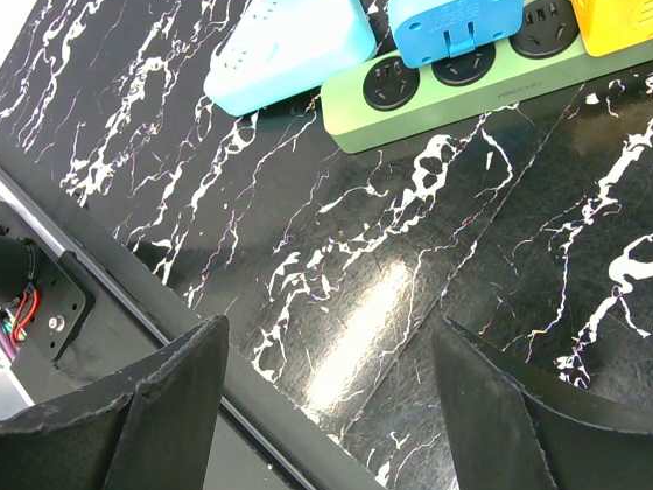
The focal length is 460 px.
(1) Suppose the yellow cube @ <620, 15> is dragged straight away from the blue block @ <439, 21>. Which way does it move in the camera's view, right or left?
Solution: Right.
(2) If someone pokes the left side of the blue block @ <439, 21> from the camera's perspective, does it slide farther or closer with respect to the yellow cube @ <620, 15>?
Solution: Closer.
